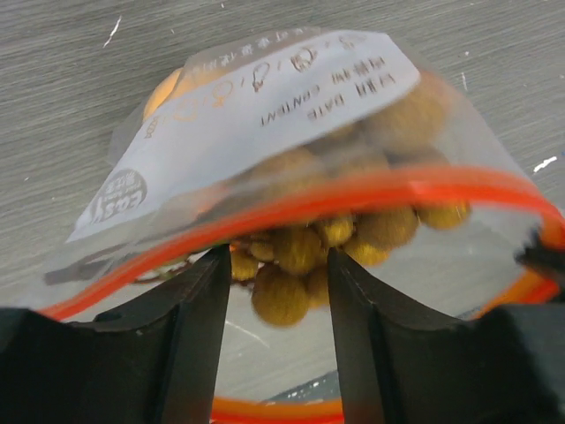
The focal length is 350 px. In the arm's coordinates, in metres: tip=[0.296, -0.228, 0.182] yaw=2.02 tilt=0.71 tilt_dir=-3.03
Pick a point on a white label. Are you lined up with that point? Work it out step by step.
White label: at (322, 83)
Where the gripper would land if lowered straight down: (274, 249)
Offset right in the picture: about 0.010 m
Offset up in the picture: about 0.067 m
Picture right, in the arm's axes = (cos(yaw), sin(yaw)) = (cos(2.02), sin(2.02)) = (-0.434, 0.901)
Picture up, in the arm's axes = (-sin(yaw), cos(yaw)) = (-0.901, -0.434)
Move = offset right * picture right + offset up * picture up = 0.010 * (-0.434, 0.901) + 0.067 * (-0.901, -0.434) = (-0.065, -0.020) m
Goal = tip + move = (0.296, -0.228) + (-0.065, -0.020) = (0.231, -0.248) m
Distance to move = sqrt((-0.065)^2 + (-0.020)^2) = 0.068 m
Lined up (within 0.02 m)? 0.068 >= 0.02, so no
